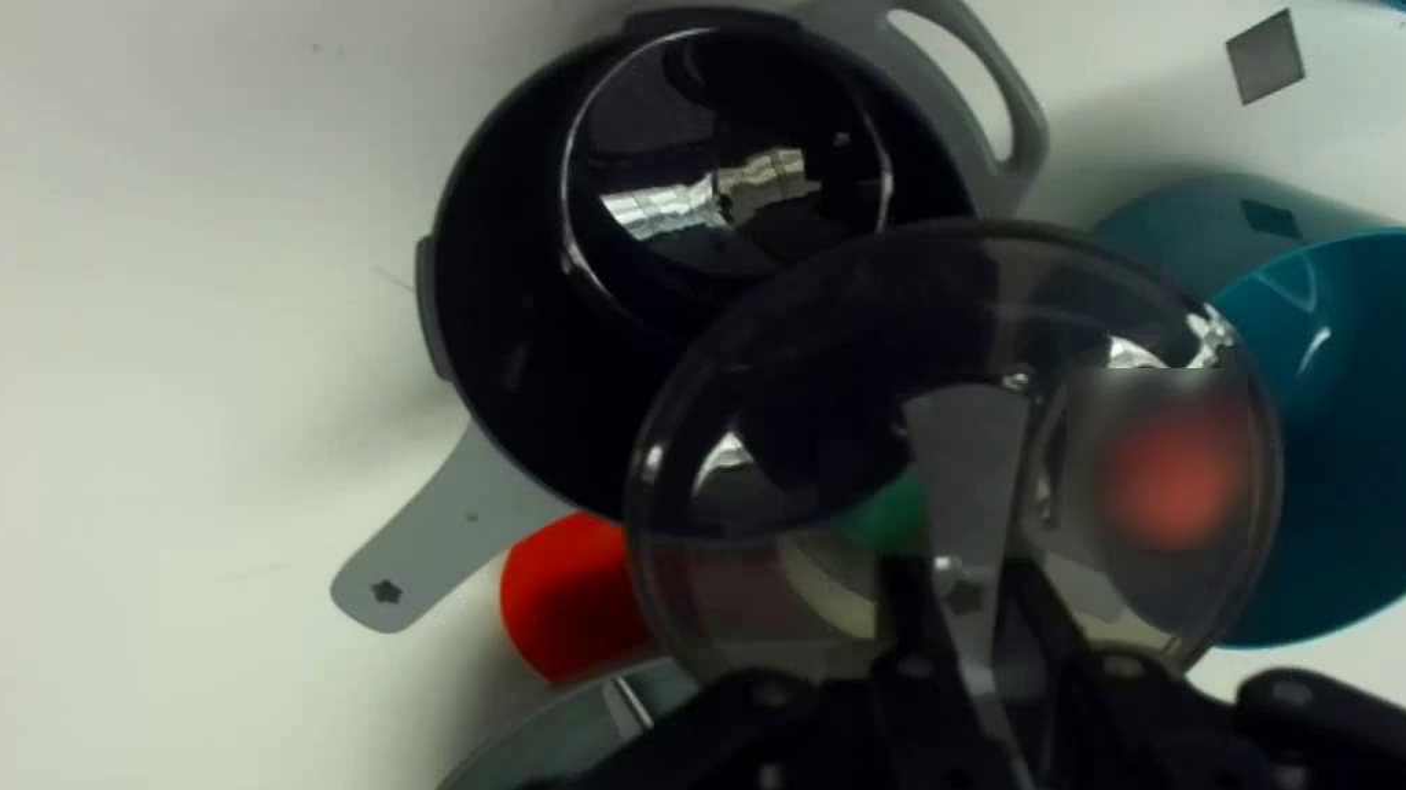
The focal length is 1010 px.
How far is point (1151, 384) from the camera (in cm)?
15.7
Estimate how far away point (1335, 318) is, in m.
0.306
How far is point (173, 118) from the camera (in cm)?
25.5
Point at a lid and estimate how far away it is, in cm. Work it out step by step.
Position in the image: (968, 375)
Endpoints: (634, 457), (1276, 435)
Size in pixels = sqrt((1276 - 634)^2 + (457 - 435)^2) = 642 px
Actual size: about 10.3 cm
Distance = focal length * actual size / size in pixels = 1010 * 10.3 / 642 = 16.2 cm
